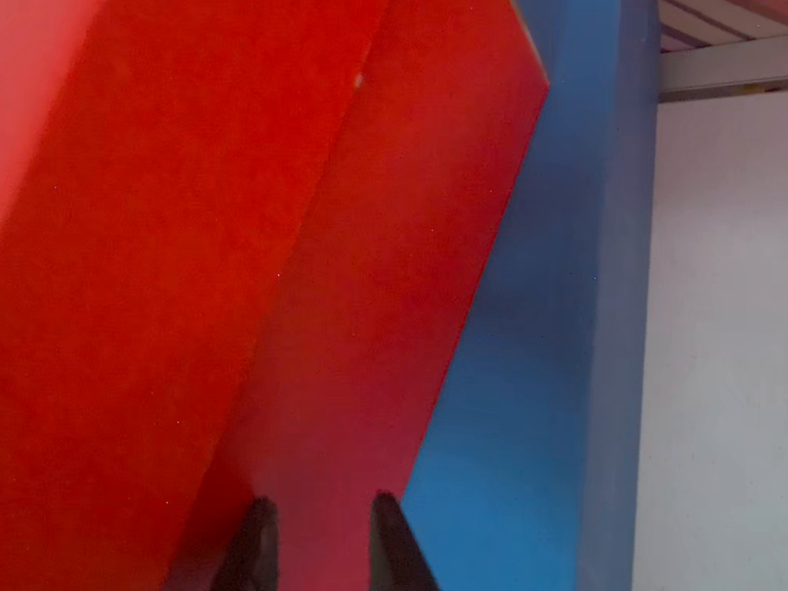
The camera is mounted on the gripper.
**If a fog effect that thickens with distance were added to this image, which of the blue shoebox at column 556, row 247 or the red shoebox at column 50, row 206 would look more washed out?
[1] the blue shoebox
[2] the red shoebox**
[1] the blue shoebox

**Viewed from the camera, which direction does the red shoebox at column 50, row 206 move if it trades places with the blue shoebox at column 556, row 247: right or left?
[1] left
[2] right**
[2] right

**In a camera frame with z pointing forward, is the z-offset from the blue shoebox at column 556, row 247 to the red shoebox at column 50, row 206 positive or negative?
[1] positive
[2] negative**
[2] negative

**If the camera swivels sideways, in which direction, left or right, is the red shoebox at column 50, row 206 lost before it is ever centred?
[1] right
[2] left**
[1] right

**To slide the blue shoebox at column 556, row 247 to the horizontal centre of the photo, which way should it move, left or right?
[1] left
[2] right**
[1] left

